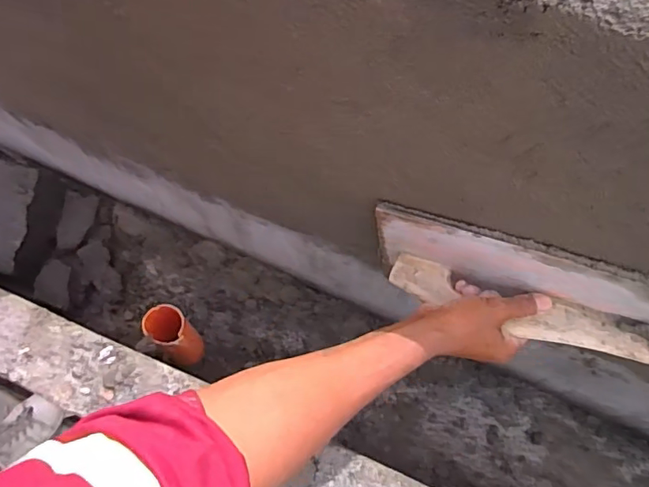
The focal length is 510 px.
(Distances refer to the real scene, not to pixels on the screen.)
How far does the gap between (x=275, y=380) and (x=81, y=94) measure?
0.436 metres

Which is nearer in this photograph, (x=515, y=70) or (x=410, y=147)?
(x=515, y=70)

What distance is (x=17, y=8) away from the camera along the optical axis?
0.499 meters

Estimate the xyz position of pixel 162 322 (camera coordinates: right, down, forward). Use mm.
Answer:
(-225, 110, 711)

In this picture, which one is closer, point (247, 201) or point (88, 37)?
point (88, 37)

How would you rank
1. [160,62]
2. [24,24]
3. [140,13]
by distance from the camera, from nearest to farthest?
[140,13] → [160,62] → [24,24]

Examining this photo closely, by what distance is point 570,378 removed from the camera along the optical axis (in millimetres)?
725

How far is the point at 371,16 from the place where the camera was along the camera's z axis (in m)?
0.327

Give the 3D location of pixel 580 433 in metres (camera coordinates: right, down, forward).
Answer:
(0.415, 0.307, 0.826)

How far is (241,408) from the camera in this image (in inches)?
14.61

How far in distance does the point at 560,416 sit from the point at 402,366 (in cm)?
53.1

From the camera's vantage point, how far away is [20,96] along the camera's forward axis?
26.87 inches

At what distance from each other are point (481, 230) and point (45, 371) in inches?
19.97

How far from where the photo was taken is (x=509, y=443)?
0.828m

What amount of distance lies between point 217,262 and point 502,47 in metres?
0.697

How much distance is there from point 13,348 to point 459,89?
22.24 inches

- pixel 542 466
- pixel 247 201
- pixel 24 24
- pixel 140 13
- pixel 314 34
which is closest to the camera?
pixel 314 34

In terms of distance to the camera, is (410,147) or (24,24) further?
(24,24)

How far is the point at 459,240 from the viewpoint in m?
0.500

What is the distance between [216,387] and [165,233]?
1.933 feet

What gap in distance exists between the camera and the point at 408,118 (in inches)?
15.68

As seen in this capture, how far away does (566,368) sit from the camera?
0.700m

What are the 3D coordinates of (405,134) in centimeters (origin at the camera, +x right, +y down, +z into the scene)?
(6.7, -9.0, 41.7)
